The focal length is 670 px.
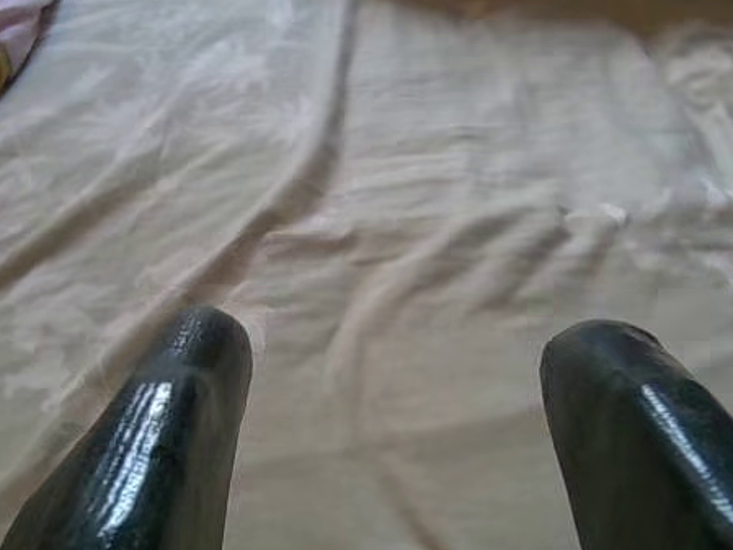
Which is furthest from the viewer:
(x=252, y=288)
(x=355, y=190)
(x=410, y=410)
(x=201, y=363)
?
(x=355, y=190)

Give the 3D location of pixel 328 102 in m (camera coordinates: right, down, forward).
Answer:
(-0.031, -0.136, 0.529)

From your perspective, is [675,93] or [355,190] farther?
[675,93]

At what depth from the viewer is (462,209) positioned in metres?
0.43

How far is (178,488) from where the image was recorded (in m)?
0.06

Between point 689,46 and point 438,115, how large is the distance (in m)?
0.25

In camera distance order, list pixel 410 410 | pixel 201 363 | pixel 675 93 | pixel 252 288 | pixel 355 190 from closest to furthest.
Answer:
pixel 201 363 → pixel 410 410 → pixel 252 288 → pixel 355 190 → pixel 675 93

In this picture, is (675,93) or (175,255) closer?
(175,255)

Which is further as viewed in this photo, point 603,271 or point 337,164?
point 337,164

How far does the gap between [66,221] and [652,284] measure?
0.37 m

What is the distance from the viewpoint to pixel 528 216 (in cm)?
42.6

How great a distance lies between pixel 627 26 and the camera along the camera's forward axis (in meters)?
0.62

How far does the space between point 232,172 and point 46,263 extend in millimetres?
138

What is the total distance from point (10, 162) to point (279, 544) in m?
0.35

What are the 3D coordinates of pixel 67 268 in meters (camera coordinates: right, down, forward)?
(-0.183, -0.004, 0.396)

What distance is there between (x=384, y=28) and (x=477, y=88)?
0.424 feet

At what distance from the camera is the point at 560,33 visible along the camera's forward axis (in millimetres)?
610

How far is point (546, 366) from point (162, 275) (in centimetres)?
32.4

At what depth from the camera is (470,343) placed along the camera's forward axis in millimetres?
356

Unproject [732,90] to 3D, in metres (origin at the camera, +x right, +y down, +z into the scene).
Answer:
(0.291, -0.147, 0.540)

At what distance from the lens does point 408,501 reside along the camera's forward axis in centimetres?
29.2

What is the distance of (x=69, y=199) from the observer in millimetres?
442

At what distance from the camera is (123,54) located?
589mm
